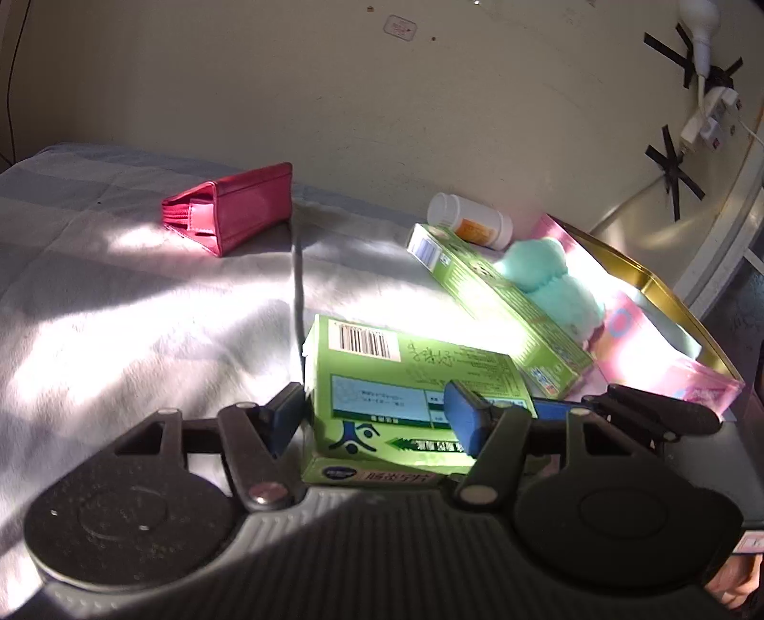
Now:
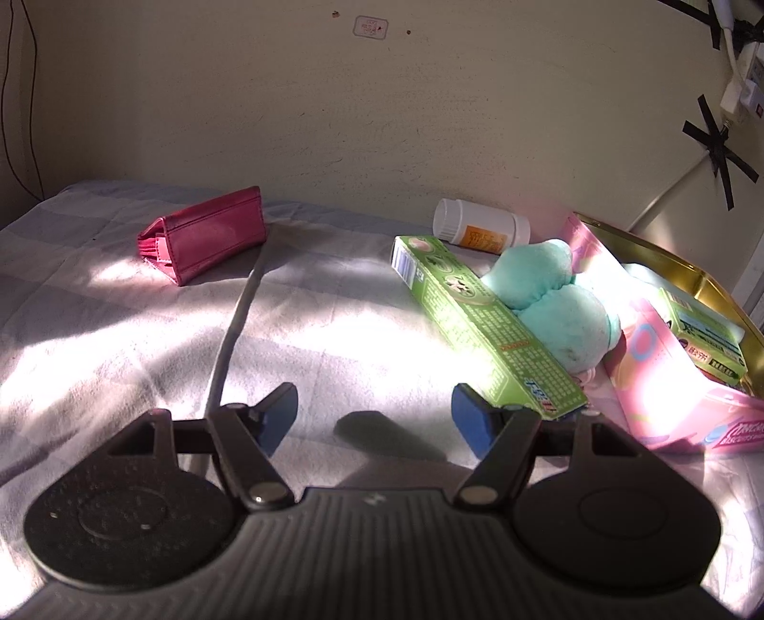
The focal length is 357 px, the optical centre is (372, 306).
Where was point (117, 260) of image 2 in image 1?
[135, 227]
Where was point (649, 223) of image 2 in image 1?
[606, 228]
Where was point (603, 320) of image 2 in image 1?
[594, 303]
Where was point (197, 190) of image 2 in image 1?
[196, 162]
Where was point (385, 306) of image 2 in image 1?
[418, 286]
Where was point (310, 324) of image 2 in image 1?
[364, 298]
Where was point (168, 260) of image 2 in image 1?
[205, 229]
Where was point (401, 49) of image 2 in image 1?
[424, 53]
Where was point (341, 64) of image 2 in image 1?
[367, 57]
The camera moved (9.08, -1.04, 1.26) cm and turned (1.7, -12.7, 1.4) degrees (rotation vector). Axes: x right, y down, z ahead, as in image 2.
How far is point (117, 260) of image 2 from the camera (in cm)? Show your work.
Same point in image 1: (135, 227)
Lens distortion: too large to triangulate
Estimated depth ≈ 24.8 cm
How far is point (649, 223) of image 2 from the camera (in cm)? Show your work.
Same point in image 1: (606, 228)
Lens distortion: too large to triangulate
Estimated depth ≈ 38.1 cm
